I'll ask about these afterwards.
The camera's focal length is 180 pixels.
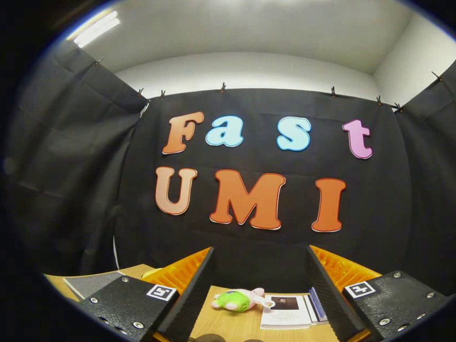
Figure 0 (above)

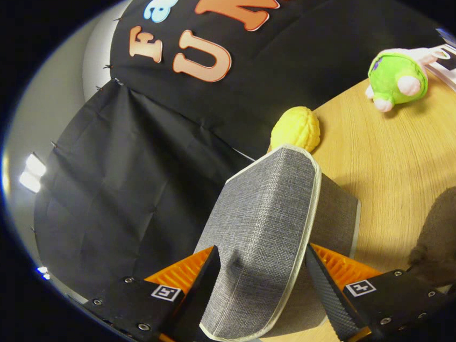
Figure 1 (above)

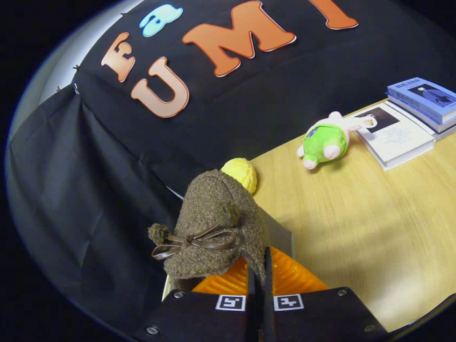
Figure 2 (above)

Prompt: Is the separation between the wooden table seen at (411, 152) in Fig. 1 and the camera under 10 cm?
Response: No

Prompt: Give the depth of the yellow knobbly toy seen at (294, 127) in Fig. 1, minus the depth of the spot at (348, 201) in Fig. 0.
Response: -31.6 cm

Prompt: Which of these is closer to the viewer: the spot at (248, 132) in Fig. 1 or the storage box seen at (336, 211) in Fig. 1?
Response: The storage box seen at (336, 211) in Fig. 1

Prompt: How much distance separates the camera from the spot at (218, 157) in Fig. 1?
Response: About 104.7 cm

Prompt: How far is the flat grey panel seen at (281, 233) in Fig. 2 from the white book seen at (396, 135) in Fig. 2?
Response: About 40.5 cm

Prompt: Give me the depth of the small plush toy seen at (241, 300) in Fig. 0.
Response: About 43.5 cm

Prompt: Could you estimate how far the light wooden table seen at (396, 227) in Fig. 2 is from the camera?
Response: About 19.8 cm

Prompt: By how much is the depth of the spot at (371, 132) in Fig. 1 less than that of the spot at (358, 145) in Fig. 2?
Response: 12.6 cm

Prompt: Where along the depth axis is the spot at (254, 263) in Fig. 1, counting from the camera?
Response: About 12.6 cm

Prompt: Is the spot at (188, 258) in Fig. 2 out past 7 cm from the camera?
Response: Yes

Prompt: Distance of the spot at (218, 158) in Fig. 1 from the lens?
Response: About 104.5 cm

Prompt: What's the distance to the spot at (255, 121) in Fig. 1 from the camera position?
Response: About 88.6 cm

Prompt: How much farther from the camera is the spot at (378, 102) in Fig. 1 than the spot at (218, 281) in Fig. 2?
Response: 13.0 cm

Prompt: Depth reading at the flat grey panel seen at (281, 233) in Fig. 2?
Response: About 31.3 cm

